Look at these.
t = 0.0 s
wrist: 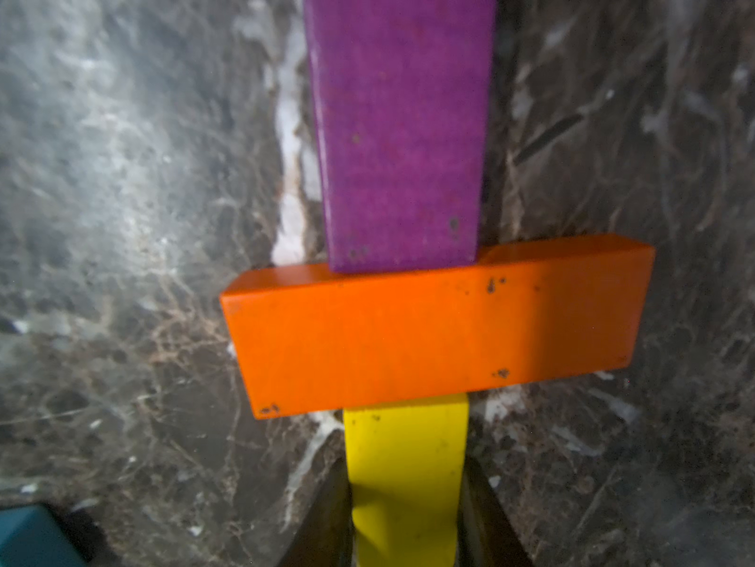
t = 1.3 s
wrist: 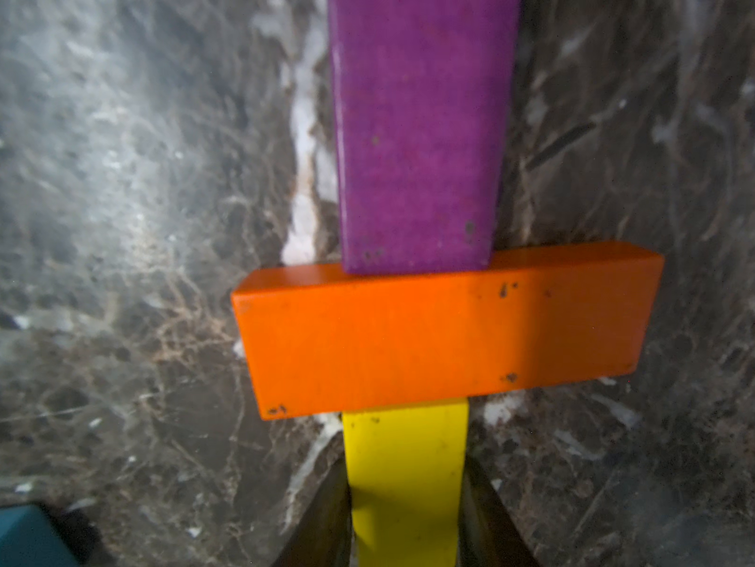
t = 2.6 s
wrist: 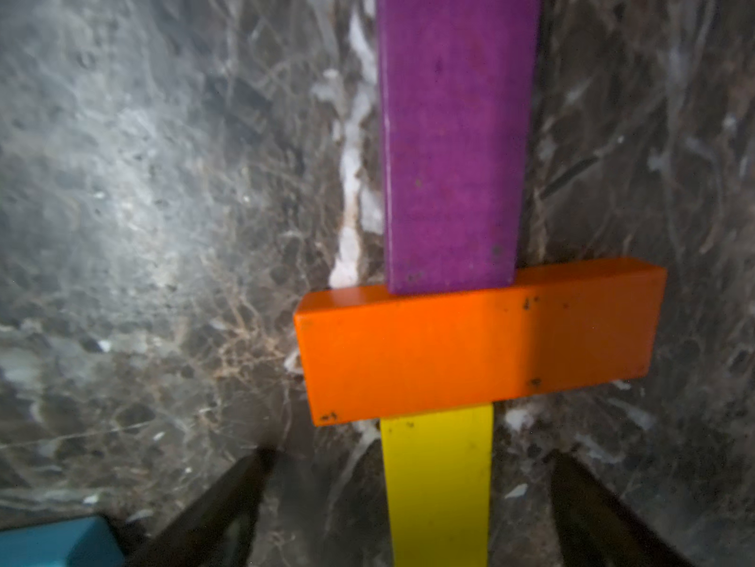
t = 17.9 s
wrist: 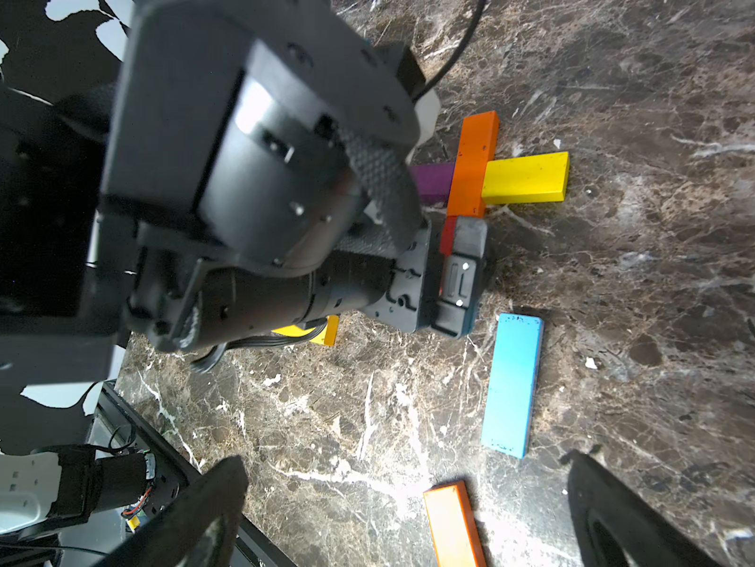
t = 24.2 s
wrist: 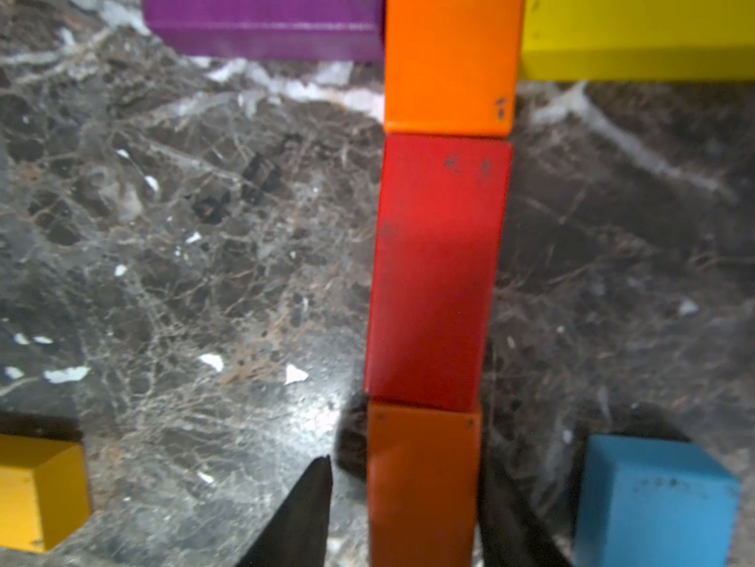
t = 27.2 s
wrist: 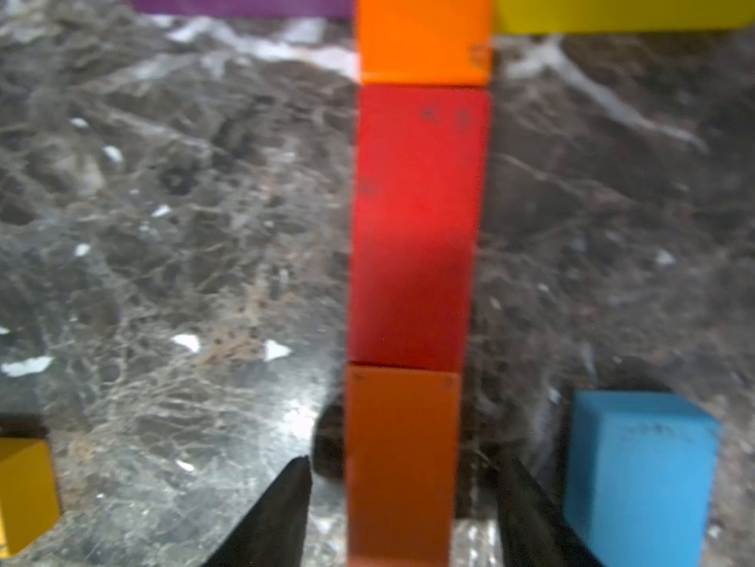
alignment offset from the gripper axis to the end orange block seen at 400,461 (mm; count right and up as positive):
[0, 13]
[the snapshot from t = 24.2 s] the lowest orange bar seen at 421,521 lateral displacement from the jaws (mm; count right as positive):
5
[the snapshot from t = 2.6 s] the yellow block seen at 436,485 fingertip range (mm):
12
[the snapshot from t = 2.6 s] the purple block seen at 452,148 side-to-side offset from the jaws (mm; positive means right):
10
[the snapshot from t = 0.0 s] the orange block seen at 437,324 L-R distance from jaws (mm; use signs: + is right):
7
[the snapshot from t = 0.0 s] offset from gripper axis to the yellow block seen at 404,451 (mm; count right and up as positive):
[1, 20]
